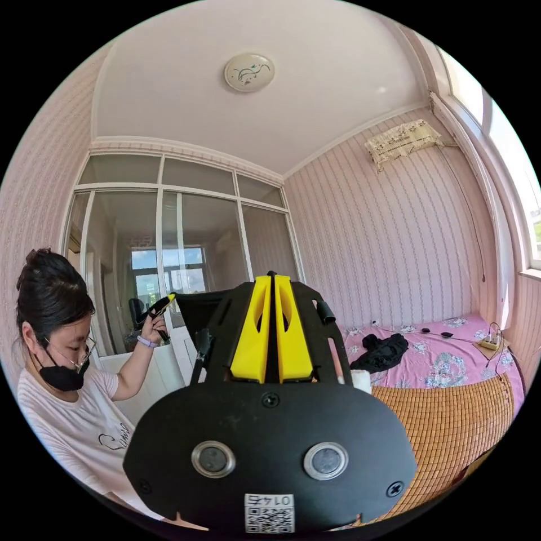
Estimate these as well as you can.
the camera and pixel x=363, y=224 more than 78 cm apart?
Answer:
yes
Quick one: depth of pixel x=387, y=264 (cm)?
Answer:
Maybe 143.5 cm.
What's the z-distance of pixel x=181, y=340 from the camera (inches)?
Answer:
It's about 42.9 in away.
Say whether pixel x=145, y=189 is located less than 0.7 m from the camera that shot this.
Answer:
no
